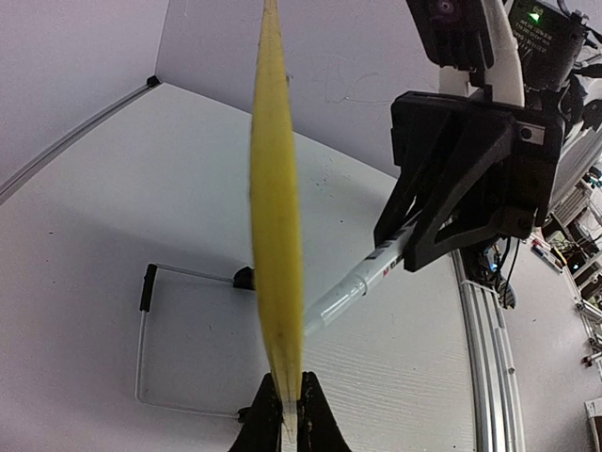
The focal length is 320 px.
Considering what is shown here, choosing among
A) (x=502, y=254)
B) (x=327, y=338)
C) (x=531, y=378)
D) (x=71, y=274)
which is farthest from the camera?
(x=502, y=254)

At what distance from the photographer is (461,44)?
0.374 feet

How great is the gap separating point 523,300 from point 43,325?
2.692 ft

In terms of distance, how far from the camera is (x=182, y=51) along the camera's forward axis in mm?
649

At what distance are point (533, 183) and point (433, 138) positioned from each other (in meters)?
0.065

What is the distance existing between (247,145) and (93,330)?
0.420 m

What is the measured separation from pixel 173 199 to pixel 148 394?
26.5cm

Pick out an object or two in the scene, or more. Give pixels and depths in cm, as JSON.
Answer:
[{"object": "marker", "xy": [357, 287], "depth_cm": 10.6}]

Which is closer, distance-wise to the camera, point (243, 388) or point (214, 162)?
point (243, 388)

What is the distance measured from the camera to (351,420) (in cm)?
29.7

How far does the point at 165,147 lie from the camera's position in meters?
0.499

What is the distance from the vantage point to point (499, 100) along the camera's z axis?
0.455 ft

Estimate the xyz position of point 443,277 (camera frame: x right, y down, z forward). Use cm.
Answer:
(26.8, 10.1, 52.1)

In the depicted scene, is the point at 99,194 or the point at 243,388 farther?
the point at 99,194

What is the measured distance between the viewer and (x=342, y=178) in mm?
622

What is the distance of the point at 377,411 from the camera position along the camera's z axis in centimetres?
31.3

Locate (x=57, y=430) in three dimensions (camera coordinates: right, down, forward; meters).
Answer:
(-0.209, 0.187, 0.187)

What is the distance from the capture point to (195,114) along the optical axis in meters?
0.602
